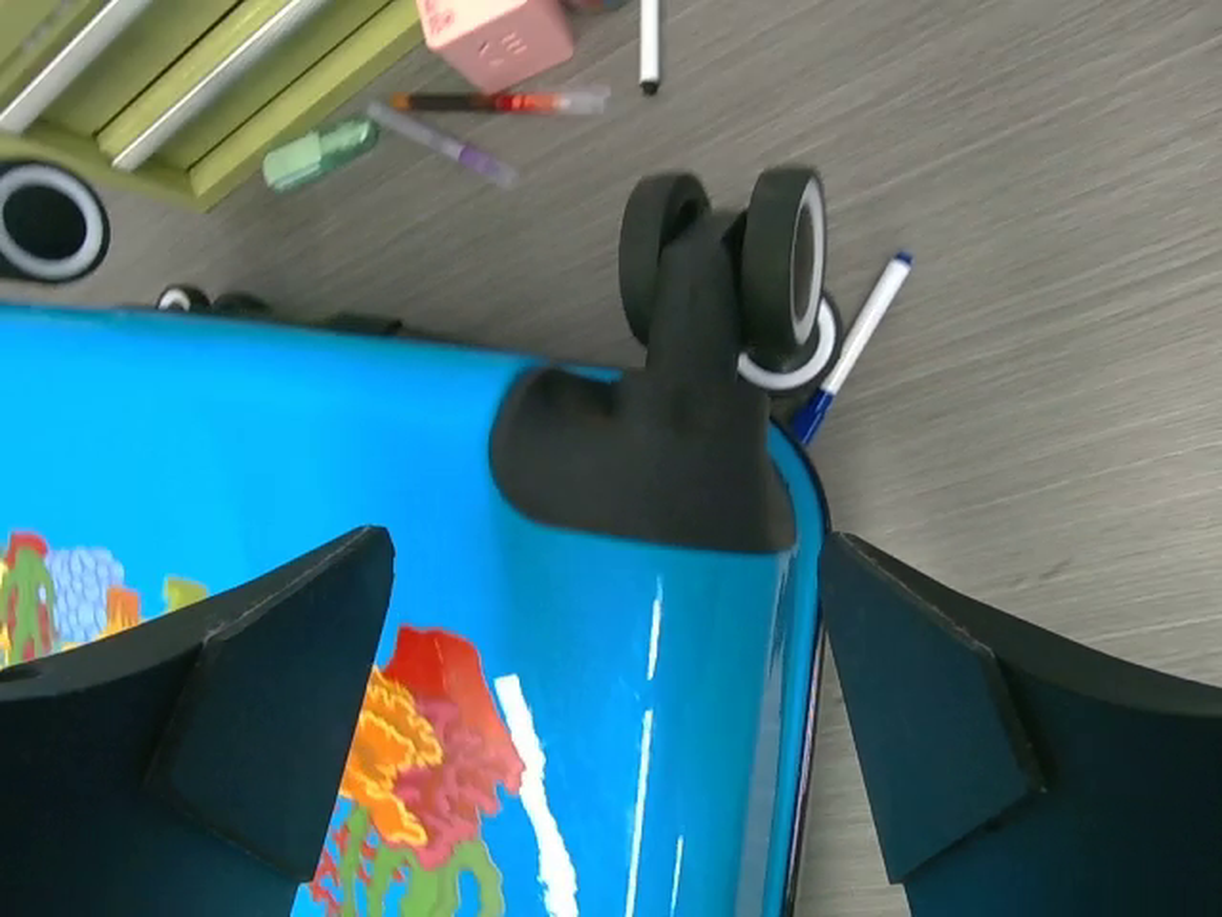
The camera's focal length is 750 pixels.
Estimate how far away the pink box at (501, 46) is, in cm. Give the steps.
Physical size ≈ 7.6 cm
Opposite edges: (428, 46), (571, 46)
Size in the image = 571 - 428 = 143 px
Depth = focal length * physical size / size in the image = 750 * 7.6 / 143 = 39.9 cm
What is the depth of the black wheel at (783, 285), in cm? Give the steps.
Physical size ≈ 5.4 cm
Opposite edges: (783, 169), (783, 363)
Size in the image = 363 - 169 = 194 px
Depth = focal length * physical size / size in the image = 750 * 5.4 / 194 = 20.9 cm
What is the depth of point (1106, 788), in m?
0.064
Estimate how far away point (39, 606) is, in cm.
25.5
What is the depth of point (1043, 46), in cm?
32.3
